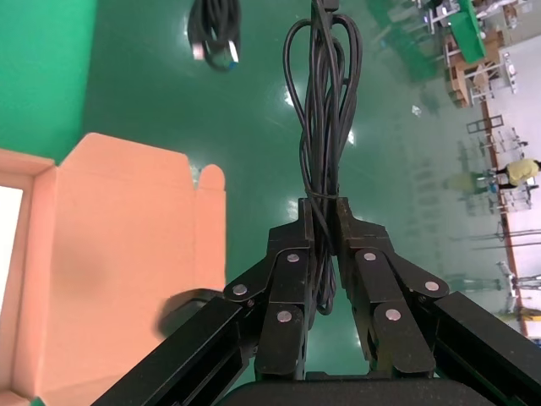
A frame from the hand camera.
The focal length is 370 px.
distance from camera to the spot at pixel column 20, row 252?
0.414 metres

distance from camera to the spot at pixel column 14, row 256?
0.410 metres

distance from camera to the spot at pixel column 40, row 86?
0.466 metres

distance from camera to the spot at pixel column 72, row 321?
0.394 metres

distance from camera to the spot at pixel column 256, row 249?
0.704 metres

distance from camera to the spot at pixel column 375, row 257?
0.110 metres

